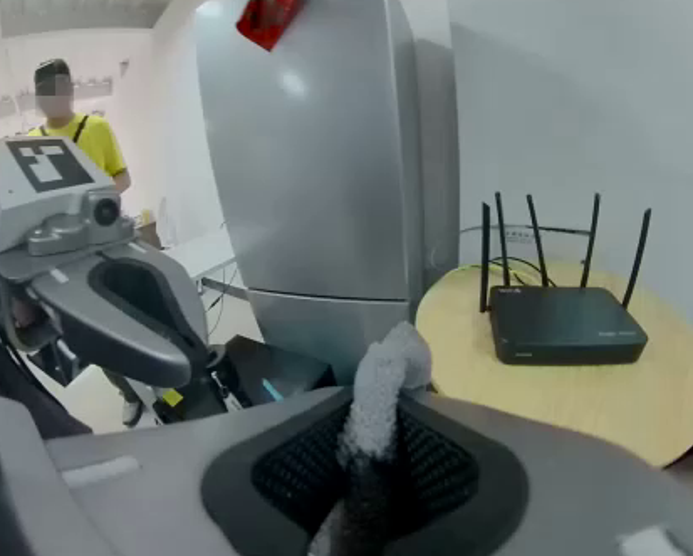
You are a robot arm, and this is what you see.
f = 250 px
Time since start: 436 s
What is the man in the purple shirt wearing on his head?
His shirt is yellow, and he's wearing a dark cap.
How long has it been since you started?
436 seconds.
Which lies at a shorter distance from the camera: the spot at (171, 367) or the spot at (529, 91)? Tell me briefly.
Going with the spot at (171, 367).
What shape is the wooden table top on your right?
The table top looks round.
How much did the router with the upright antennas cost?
I can't tell its price from the photo.
Is the spot at (270, 314) less than 0.6 m from the camera? Return a boolean.
False
From where this photo was taken, how far away is the spot @ (388, 378)? Tell me briefly.
Approximately 0.098 m.
how far the spot @ (388, 378) from the spot at (573, 229)
Tell me briefly.
~0.772 m
